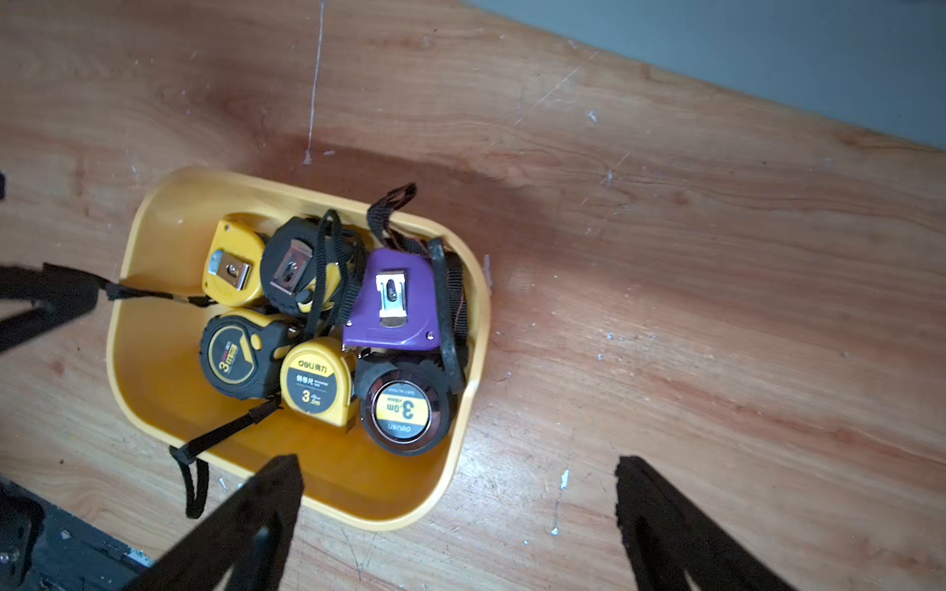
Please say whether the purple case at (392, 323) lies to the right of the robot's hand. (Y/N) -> N
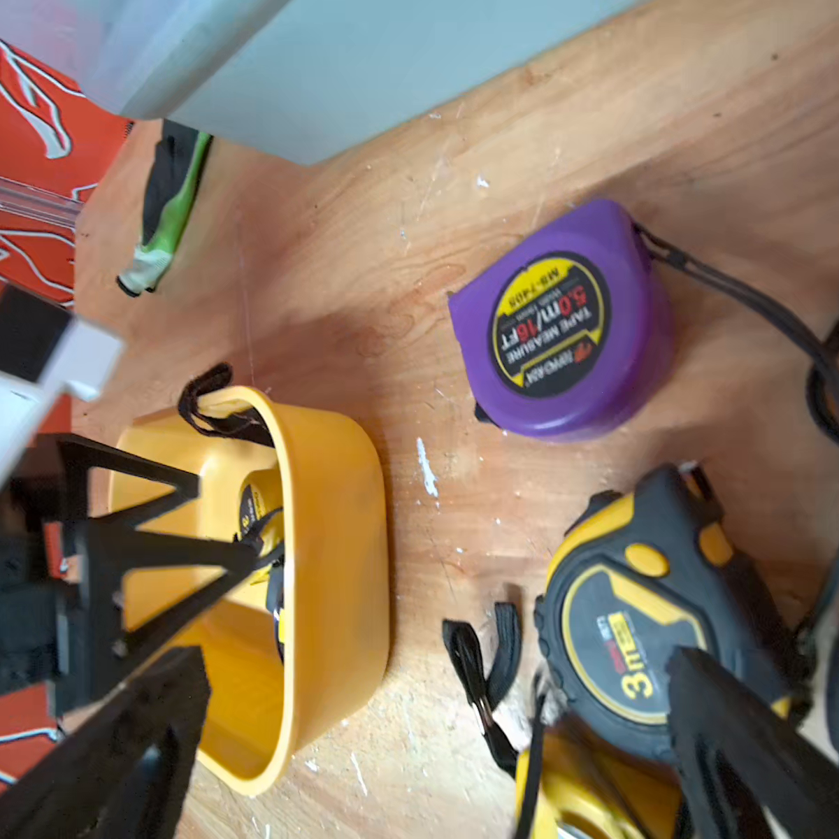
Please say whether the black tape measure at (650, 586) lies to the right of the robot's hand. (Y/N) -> Y
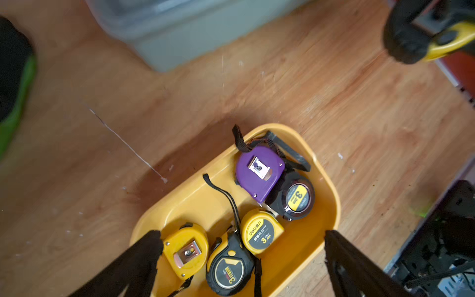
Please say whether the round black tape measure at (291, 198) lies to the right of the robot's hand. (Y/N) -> Y
